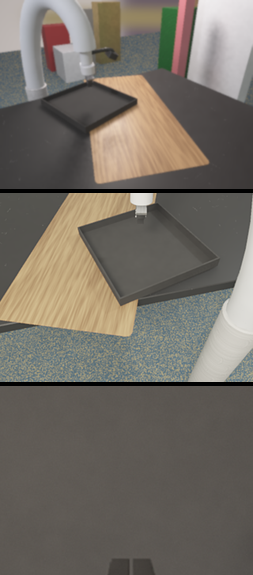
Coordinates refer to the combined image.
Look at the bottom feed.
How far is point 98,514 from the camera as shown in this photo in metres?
0.21

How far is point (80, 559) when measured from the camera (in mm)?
220

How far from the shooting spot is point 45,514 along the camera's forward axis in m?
0.21

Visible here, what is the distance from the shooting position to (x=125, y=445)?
19.1 centimetres

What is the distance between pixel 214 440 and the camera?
18.7cm

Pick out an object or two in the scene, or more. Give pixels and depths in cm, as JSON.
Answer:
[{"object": "tray", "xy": [141, 458], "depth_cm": 19.3}]

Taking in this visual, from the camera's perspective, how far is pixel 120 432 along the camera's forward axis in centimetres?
18.8
